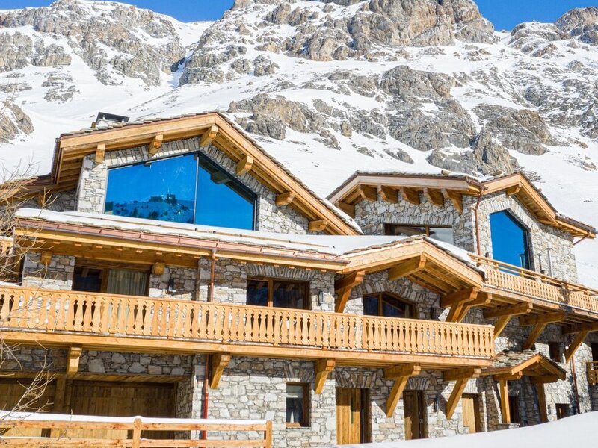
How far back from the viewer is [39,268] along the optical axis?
1581 centimetres

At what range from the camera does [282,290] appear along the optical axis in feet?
59.7

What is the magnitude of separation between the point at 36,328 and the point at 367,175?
43.3 feet

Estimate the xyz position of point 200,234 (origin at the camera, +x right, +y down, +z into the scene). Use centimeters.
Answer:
(-228, 23, 1653)

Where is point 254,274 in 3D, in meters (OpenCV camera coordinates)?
(-1.09, 1.25, 17.52)

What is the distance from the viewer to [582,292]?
79.6 feet

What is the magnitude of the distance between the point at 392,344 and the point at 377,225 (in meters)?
8.08

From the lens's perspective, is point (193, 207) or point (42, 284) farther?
point (193, 207)

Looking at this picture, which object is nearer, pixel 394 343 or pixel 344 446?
pixel 344 446

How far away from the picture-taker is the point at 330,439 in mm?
16515

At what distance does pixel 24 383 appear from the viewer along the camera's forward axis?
15.5 metres

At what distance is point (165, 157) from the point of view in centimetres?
1913

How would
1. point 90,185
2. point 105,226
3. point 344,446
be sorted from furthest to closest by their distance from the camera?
point 90,185, point 105,226, point 344,446

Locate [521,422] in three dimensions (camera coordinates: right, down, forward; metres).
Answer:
(7.16, 6.39, 22.38)

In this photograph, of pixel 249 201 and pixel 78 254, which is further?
pixel 249 201

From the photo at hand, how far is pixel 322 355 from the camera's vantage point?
16.1 meters

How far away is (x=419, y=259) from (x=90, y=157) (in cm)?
873

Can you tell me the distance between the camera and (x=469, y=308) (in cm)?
2029

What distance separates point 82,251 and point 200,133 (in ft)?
17.2

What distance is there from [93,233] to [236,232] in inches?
156

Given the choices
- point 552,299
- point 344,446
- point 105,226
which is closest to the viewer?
point 344,446

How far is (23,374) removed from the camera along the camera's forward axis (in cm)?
1494

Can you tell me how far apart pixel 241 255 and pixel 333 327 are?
2.72 metres
